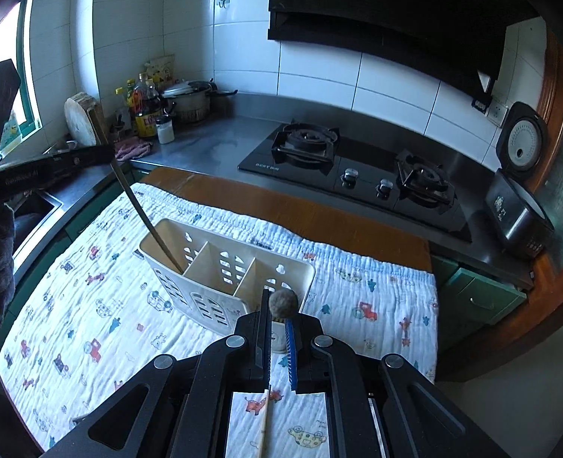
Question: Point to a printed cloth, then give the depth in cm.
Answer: 87,303, 29.3cm

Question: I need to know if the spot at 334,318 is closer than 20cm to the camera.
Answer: no

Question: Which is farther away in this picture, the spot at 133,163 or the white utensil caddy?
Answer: the spot at 133,163

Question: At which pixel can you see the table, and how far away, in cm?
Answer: 312,212, 51.5cm

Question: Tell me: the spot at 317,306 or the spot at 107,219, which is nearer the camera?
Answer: the spot at 317,306

